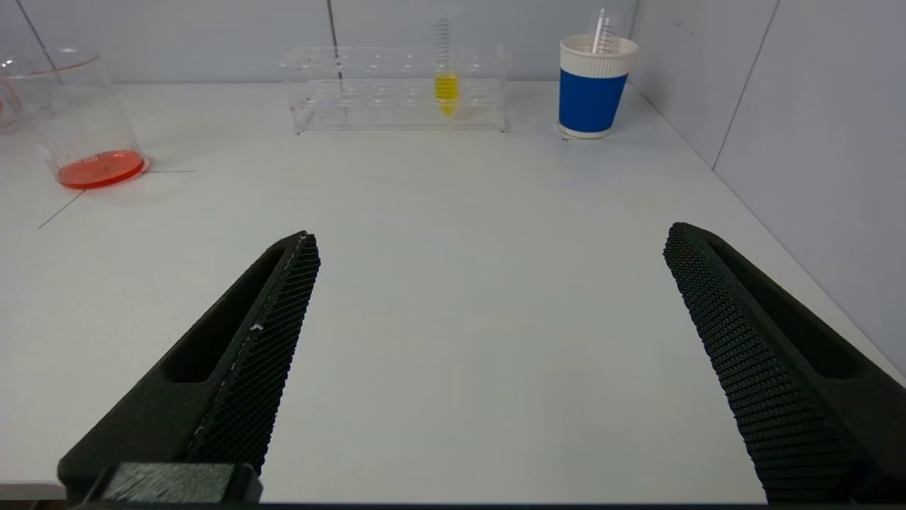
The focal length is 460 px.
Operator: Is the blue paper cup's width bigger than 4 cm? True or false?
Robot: True
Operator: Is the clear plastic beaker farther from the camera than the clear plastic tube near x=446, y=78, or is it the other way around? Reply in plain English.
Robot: In terms of distance to the camera, between the clear plastic beaker and the clear plastic tube near x=446, y=78 the larger belongs to the clear plastic tube.
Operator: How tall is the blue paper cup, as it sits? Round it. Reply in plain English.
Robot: As it sits, the blue paper cup is 9 cm tall.
